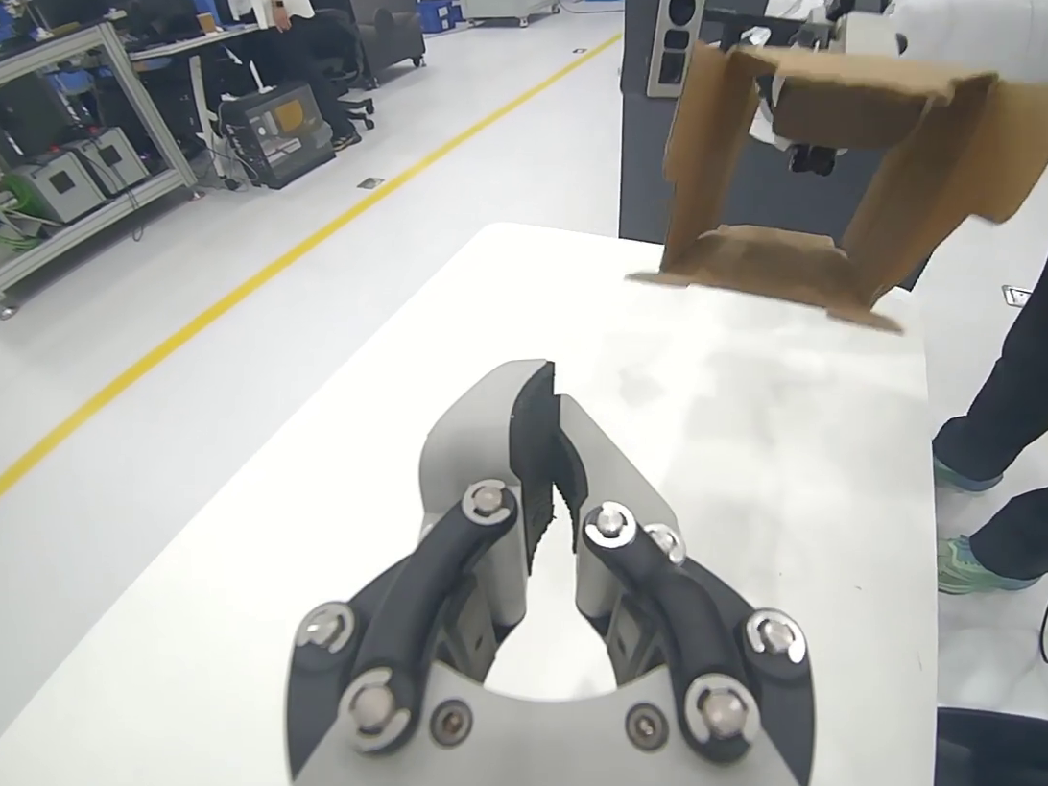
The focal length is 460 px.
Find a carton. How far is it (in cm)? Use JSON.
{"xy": [920, 173], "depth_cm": 15.9}
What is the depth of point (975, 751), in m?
0.557
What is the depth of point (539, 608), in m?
0.345
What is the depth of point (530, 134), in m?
2.720
